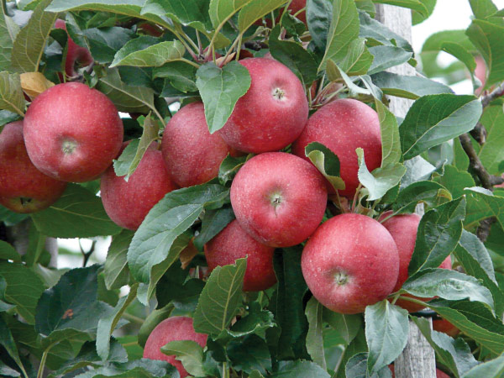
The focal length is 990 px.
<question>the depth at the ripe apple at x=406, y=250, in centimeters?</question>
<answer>75.1 centimeters</answer>
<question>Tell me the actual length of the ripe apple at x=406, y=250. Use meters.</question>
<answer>0.076 meters</answer>
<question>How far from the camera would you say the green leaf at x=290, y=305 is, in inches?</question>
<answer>30.7 inches</answer>
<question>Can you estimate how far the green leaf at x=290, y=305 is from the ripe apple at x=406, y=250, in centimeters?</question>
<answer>10.2 centimeters</answer>
